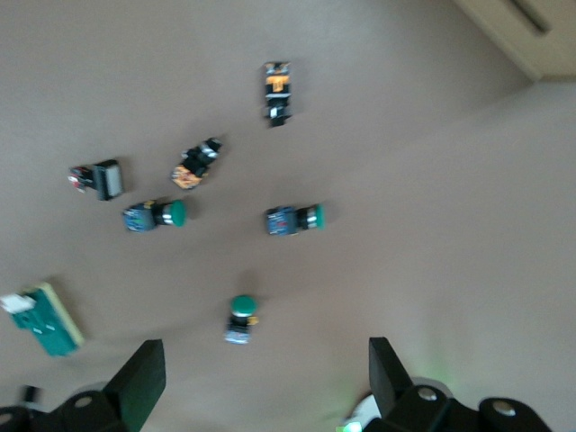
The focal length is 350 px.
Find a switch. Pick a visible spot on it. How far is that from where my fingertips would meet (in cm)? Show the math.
Where the fingertips would meet: at (267, 344), depth ≈ 16.4 cm
Switch: at (43, 319), depth ≈ 52.6 cm
Forward = object depth − fingertip depth = 52.6 − 16.4 = 36.2 cm
Right of the fingertips ≈ -36.5 cm
Down from the fingertips ≈ 9.7 cm
Straight-line distance = √(forward² + right² + down²) = √(36.2² + (-36.5)² + 9.7²) = 52.3 cm
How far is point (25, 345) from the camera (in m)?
0.591
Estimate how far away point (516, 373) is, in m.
0.656
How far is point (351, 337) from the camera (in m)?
0.610
